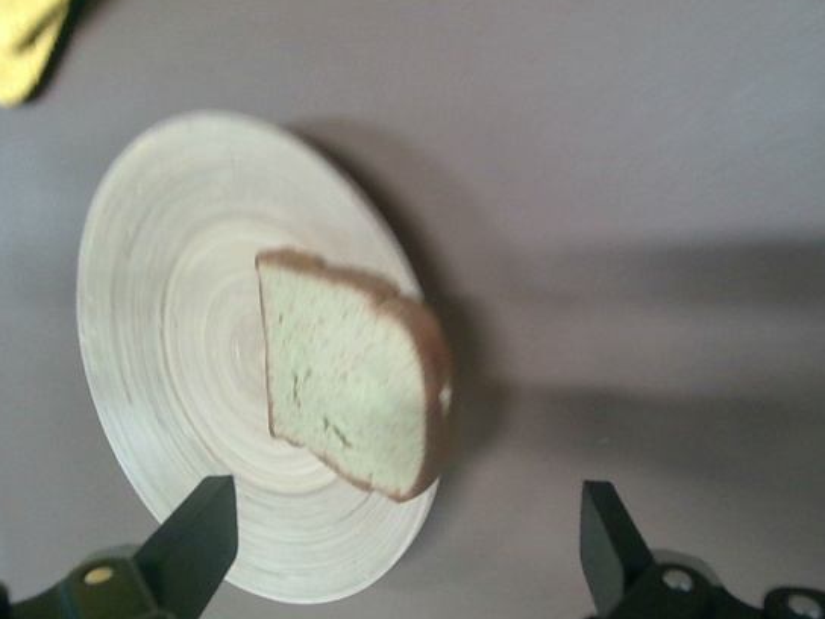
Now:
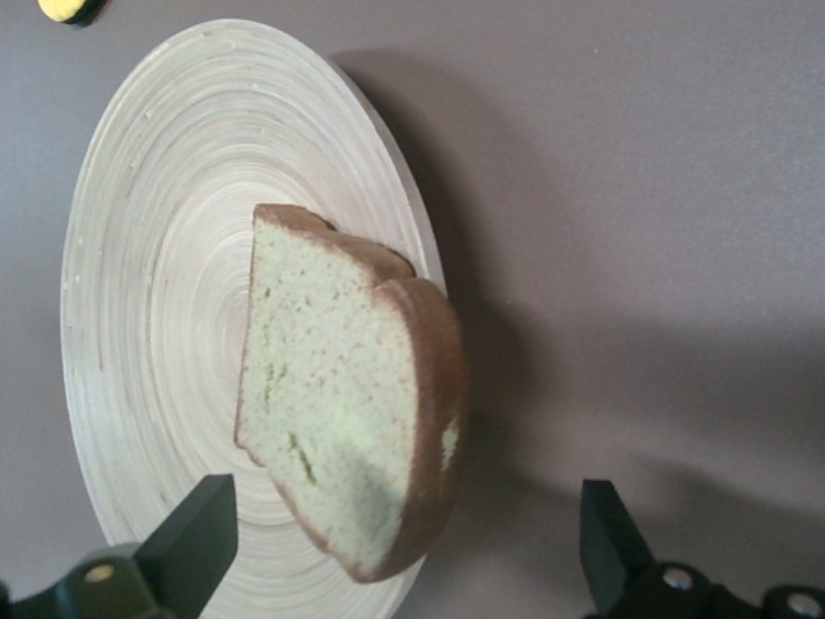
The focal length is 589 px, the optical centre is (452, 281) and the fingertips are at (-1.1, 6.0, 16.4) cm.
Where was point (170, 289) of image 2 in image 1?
[181, 326]
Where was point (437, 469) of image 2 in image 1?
[441, 416]
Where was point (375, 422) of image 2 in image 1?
[393, 395]
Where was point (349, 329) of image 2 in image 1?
[361, 337]
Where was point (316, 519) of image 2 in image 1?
[358, 471]
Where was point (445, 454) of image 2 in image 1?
[444, 405]
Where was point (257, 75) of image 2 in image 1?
[238, 153]
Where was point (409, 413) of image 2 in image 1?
[417, 384]
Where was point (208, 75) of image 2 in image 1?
[192, 155]
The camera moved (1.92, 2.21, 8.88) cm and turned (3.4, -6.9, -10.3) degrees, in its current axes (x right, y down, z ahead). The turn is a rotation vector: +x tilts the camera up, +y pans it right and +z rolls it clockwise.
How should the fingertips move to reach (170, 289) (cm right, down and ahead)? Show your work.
In image 1: (181, 326)
Lens distortion: small
With the camera's turn undone = (181, 326) rotated by (-3.4, 6.9, 10.3) degrees = (255, 317)
Parallax in x = 255 - 170 = 85 px
Pixels from centre = 255 - 452 = -197 px
Depth = (focal length · move right - pixels from centre · move ahead) / parallax = (589 · 1.92 - (-197) · 8.88) / 85 = (1130.88 - (-1749.36)) / 85 = 2880.24 / 85 = 33.9 cm
Right of the camera ≈ -16.4 cm
Down from the camera ≈ 0.4 cm
From the fingertips = (right, down, depth) - fingertips = (-16.4, 0.4, 33.9) - (-1.1, 6.0, 16.4) = (-15.3, -5.6, 17.5) cm
Between the fingers? no
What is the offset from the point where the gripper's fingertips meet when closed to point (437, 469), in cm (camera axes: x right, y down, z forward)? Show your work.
In image 1: (441, 416)
Lens distortion: small
With the camera's turn undone = (441, 416) rotated by (-3.4, 6.9, 10.3) degrees = (484, 456)
Parallax in x = 484 - 437 = 47 px
Pixels from centre = 484 - 452 = 32 px
Depth = (focal length · move right - pixels from centre · move ahead) / parallax = (589 · 1.92 - 32 · 8.88) / 47 = (1130.88 - 284.16) / 47 = 846.72 / 47 = 18.0 cm
Right of the camera = (x - centre x) · depth / focal length = (437 - 452) · 18.0 / 589 = -0.5 cm
Down from the camera = (y - centre y) · depth / focal length = (469 - 281) · 18.0 / 589 = 5.7 cm
From the fingertips = (right, down, depth) - fingertips = (-0.5, 5.7, 18.0) - (-1.1, 6.0, 16.4) = (0.6, -0.3, 1.6) cm
Between the fingers? no
